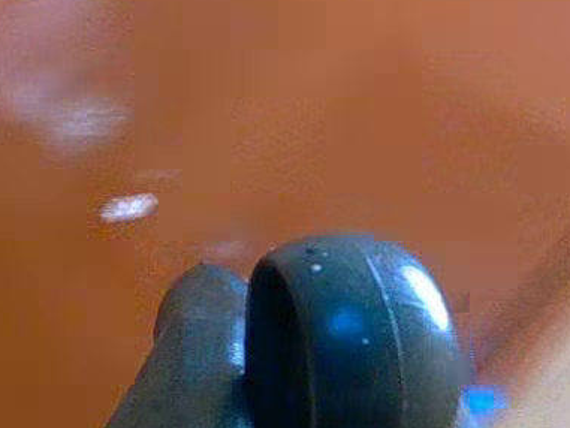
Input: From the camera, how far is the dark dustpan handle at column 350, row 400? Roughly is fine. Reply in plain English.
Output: Approximately 6 centimetres.
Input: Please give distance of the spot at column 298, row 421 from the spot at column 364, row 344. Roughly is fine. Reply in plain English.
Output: approx 1 centimetre
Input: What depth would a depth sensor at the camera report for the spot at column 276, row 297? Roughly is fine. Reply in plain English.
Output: I'd estimate 6 centimetres.
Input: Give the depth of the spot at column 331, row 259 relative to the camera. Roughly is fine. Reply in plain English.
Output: Depth: 6 centimetres.
